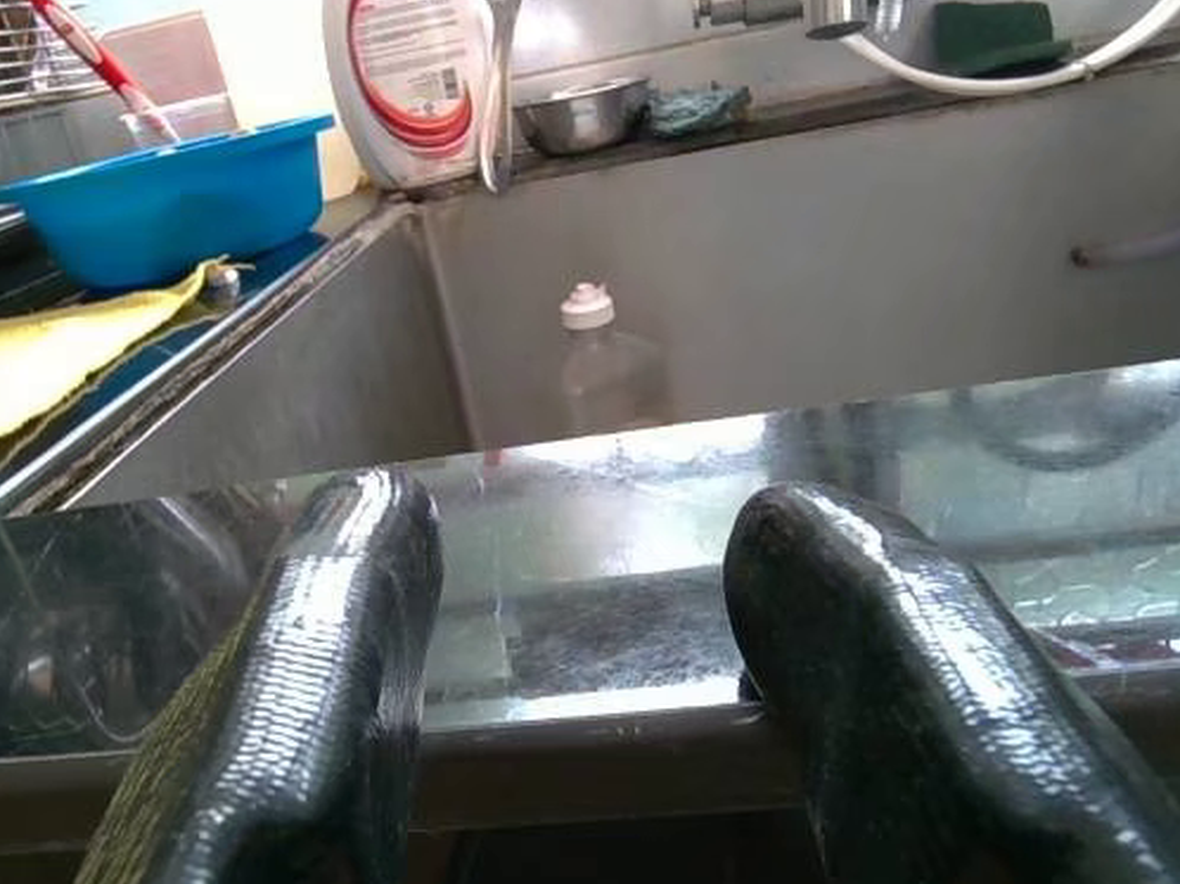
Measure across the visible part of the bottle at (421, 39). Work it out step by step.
Actual span: about 9.2 cm
Edge pixels: (323, 39), (484, 39)
Span in pixels = 484 - 323 = 161 px
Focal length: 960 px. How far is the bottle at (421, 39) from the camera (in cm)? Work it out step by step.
Depth = focal length * actual span / span in pixels = 960 * 9.2 / 161 = 54.9 cm
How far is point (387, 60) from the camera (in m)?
0.55
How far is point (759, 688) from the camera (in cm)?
10.3
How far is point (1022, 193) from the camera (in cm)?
53.7
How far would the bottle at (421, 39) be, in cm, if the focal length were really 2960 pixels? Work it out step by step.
Depth = focal length * actual span / span in pixels = 2960 * 9.2 / 161 = 169.1 cm
